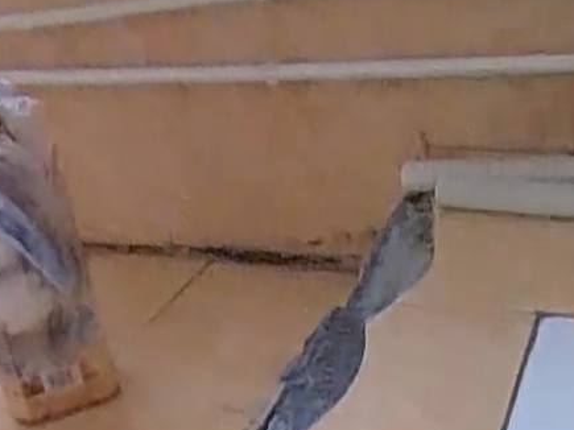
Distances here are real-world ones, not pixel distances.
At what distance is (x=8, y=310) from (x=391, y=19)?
1.603 ft

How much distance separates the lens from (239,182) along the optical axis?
125.2cm

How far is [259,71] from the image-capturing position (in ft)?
3.614

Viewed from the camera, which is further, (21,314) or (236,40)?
(236,40)

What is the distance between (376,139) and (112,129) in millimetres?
402

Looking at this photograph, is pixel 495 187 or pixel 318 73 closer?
pixel 495 187

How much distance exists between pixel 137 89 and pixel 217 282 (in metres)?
0.288

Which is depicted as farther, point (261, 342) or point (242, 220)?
point (242, 220)

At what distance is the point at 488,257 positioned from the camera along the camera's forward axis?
88.9 centimetres

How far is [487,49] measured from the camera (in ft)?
3.083

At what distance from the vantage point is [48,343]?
94.8 cm

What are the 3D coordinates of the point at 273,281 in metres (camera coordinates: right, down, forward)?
(-0.017, 0.089, 1.202)

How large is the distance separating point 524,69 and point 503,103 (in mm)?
115

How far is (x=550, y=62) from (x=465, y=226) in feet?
0.646

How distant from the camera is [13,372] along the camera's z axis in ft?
3.193

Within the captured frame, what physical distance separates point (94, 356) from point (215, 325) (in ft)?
0.662

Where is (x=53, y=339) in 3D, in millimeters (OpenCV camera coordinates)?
(-240, 129, 953)

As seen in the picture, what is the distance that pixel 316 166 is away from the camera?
1183 millimetres

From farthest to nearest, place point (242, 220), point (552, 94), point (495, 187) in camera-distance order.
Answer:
point (242, 220) → point (552, 94) → point (495, 187)

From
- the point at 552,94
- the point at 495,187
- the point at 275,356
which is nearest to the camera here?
the point at 495,187

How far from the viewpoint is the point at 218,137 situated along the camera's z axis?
1.229 meters

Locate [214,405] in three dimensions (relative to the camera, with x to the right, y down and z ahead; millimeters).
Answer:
(-86, 227, 1074)

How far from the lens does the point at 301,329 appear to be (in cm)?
113.7
